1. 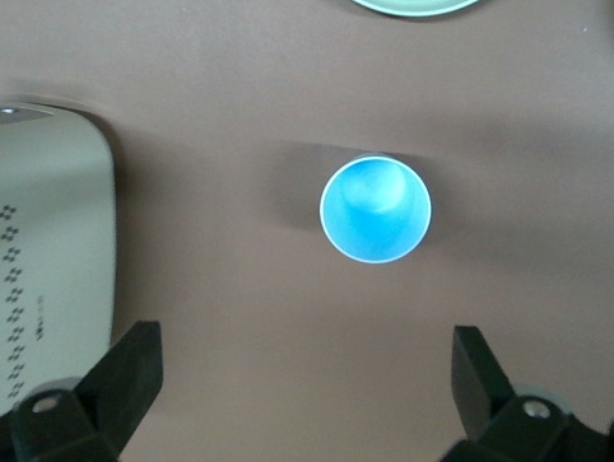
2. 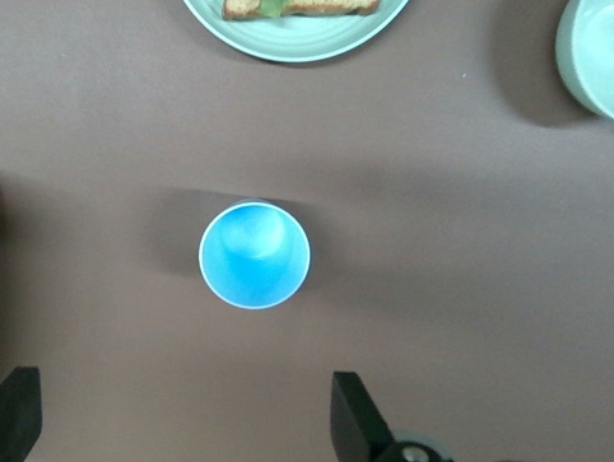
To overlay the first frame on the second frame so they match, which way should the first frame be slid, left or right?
left

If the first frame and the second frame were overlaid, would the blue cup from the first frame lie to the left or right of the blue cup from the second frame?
right

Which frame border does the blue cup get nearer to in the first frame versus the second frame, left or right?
right

